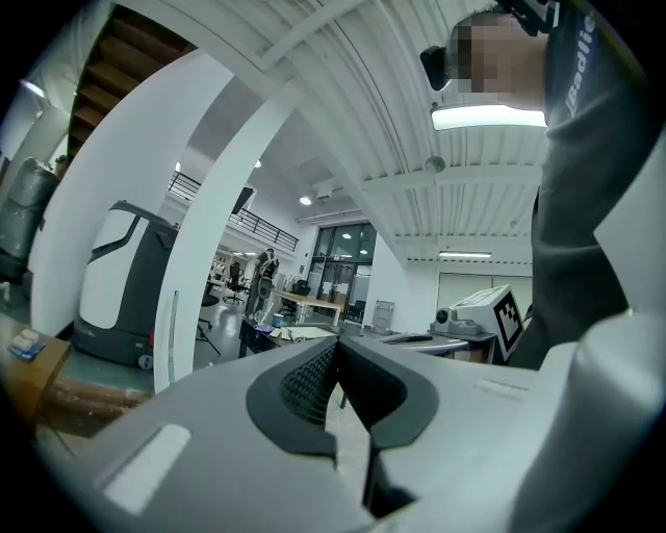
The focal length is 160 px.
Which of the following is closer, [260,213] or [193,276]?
[193,276]

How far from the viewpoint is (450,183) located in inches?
60.46

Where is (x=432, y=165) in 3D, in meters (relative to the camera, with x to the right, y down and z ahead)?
(0.930, -0.924, 1.236)

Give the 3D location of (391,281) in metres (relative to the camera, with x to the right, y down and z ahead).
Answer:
(1.970, 0.732, 5.322)

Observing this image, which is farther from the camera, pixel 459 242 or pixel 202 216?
pixel 459 242

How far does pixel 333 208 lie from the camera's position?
23.718 feet

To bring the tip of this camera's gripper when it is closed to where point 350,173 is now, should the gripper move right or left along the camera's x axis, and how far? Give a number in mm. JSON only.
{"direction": "right", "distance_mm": 174}

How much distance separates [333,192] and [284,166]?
2.180 meters

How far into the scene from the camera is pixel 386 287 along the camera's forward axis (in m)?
5.355

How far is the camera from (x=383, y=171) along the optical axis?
192.8 cm

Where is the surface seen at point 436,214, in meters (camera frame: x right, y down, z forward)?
(1.697, -0.774, 2.332)

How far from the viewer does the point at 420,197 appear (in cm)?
221.3

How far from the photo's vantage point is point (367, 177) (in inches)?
83.46

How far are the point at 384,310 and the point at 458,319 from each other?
211.75 inches

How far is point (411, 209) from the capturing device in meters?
2.572

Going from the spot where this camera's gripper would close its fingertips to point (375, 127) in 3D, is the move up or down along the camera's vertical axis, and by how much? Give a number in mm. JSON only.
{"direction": "up", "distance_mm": 1474}

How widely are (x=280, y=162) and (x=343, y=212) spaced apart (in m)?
3.424

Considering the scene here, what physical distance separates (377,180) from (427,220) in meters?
1.387

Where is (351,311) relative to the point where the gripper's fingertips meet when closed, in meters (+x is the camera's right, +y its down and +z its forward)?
(0.597, 1.943, 5.846)

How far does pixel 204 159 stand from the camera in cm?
433.6

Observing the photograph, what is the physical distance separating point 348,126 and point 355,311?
564.6cm

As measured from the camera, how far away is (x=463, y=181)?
4.689 ft

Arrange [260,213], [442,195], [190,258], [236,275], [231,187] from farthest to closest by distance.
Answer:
[260,213] > [236,275] > [442,195] > [231,187] > [190,258]

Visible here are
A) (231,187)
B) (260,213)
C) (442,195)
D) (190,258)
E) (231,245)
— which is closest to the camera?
(190,258)

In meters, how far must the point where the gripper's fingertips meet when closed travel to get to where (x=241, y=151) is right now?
1.108

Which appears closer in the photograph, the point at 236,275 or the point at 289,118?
the point at 289,118

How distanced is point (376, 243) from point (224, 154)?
5.927m
